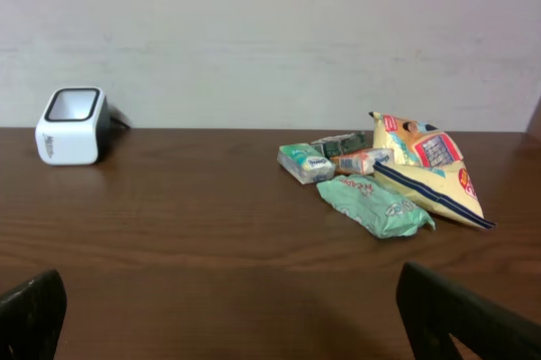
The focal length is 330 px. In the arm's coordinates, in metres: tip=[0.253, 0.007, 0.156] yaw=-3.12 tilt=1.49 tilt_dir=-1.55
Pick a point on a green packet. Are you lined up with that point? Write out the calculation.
Green packet: pixel (372, 205)
Where the gripper would land, going straight down: below the image
Offset right in the image ≈ 0.159 m
Offset up in the image ≈ 0.231 m
Image right, in the arm's axes = (cos(yaw), sin(yaw)) = (cos(-3.12), sin(-3.12)) = (-1.000, -0.022)
Image up, in the arm's axes = (-sin(yaw), cos(yaw)) = (0.022, -1.000)
Move = offset right × image right + offset up × image up = 0.159 × (-1.000, -0.022) + 0.231 × (0.022, -1.000) = (-0.154, -0.234) m
New position = tip + move = (0.253, 0.007) + (-0.154, -0.234) = (0.099, -0.227) m
Length of the move = √((-0.154)² + (-0.234)²) = 0.280 m
Lined up (within 0.02 m)? 0.280 ≥ 0.02, so no
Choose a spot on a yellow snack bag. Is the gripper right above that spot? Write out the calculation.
Yellow snack bag: pixel (437, 187)
Where the gripper would land, going straight down: below the image
Offset right in the image ≈ 0.228 m
Offset up in the image ≈ 0.238 m
Image right, in the arm's axes = (cos(yaw), sin(yaw)) = (cos(-3.12), sin(-3.12)) = (-1.000, -0.022)
Image up, in the arm's axes = (-sin(yaw), cos(yaw)) = (0.022, -1.000)
Move = offset right × image right + offset up × image up = 0.228 × (-1.000, -0.022) + 0.238 × (0.022, -1.000) = (-0.223, -0.243) m
New position = tip + move = (0.253, 0.007) + (-0.223, -0.243) = (0.030, -0.236) m
Length of the move = √((-0.223)² + (-0.243)²) = 0.330 m
Lined up (within 0.02 m)? 0.330 ≥ 0.02, so no
